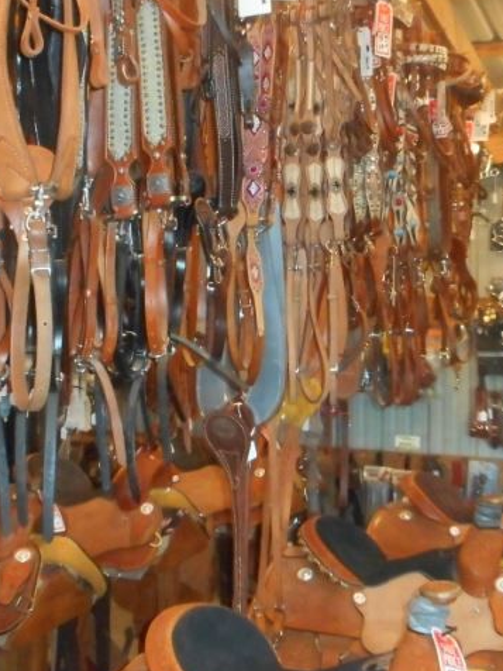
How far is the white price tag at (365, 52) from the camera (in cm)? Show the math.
Edges: (363, 25), (368, 79)
Real size ≈ 19.8 cm
Size in the image = √((368 − 363)² + (79 − 25)²) = 54 px
Focal length ≈ 1010 px
Depth = focal length × real size / size in the image = 1010 × 19.8 / 54 = 370.3 cm
